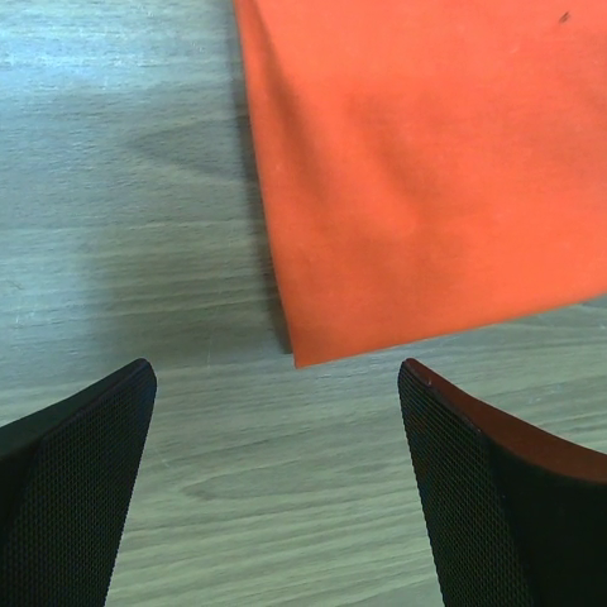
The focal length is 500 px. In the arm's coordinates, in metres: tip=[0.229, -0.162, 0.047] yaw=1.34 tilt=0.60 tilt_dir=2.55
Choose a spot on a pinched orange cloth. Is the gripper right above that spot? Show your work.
Pinched orange cloth: at (474, 163)
Spot straight below the gripper: (254, 321)
Gap right in the image ≈ 0.076 m
Gap up in the image ≈ 0.056 m
Image right, in the arm's axes = (cos(yaw), sin(yaw)) = (cos(1.34), sin(1.34)) = (0.229, 0.973)
Image up, in the arm's axes = (-sin(yaw), cos(yaw)) = (-0.973, 0.229)
Move = gap right × image right + gap up × image up = 0.076 × (0.229, 0.973) + 0.056 × (-0.973, 0.229) = (-0.037, 0.087) m
Goal = tip + move = (0.229, -0.162) + (-0.037, 0.087) = (0.192, -0.075) m
Distance to move = √((-0.037)² + 0.087²) = 0.095 m
Lined up (within 0.02 m)? 0.095 ≥ 0.02, so no
